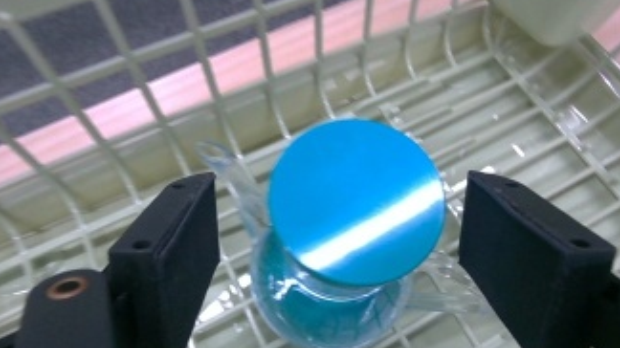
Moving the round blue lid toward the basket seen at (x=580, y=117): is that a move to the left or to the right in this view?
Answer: right
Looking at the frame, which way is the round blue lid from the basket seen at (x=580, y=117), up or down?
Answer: down
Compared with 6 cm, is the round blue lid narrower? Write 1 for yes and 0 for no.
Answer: 1
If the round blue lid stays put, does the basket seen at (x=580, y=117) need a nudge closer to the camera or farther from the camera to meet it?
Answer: closer
